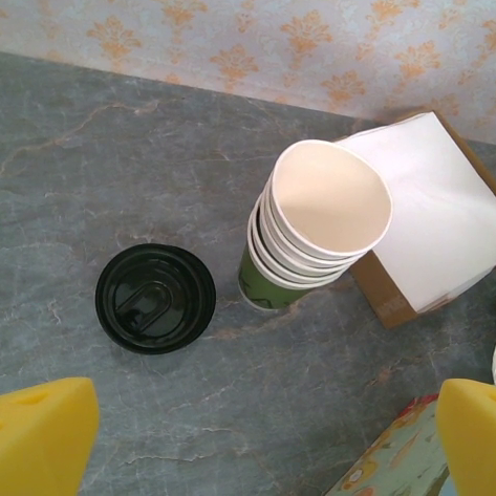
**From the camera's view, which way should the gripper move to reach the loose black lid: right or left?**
Left

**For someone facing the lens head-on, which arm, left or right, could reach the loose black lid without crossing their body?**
Right

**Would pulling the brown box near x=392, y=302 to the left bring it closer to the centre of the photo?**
Yes

